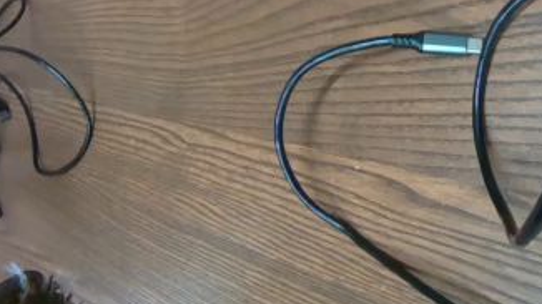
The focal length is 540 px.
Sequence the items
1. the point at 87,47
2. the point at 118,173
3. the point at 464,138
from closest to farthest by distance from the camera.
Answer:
the point at 464,138 → the point at 118,173 → the point at 87,47

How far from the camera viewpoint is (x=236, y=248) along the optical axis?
1.224 ft

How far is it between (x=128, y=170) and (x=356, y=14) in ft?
0.841

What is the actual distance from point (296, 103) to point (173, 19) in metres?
0.150

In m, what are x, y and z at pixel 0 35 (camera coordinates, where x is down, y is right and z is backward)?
(-0.142, -0.323, -0.679)

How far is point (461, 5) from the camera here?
0.826 ft

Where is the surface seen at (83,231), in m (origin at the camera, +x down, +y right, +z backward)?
(0.072, -0.170, -0.527)

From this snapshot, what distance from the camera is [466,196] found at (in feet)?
0.829

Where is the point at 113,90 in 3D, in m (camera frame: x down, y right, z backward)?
(-0.055, -0.136, -0.489)

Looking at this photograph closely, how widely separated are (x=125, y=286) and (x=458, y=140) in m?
0.324

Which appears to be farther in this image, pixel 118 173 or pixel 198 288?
pixel 118 173

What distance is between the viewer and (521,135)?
0.764ft

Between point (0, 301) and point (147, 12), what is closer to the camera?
point (0, 301)

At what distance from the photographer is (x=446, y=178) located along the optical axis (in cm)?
26.1

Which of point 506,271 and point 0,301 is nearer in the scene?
point 0,301

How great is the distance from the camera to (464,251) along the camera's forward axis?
255 millimetres

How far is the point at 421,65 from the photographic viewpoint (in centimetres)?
26.8

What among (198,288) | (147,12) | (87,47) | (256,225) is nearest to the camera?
(256,225)

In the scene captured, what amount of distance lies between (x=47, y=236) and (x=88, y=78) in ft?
0.567

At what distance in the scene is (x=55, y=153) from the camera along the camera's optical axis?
0.569 m

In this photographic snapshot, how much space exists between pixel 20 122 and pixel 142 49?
0.826ft

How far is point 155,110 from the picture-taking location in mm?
442

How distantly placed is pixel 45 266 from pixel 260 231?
32.1cm
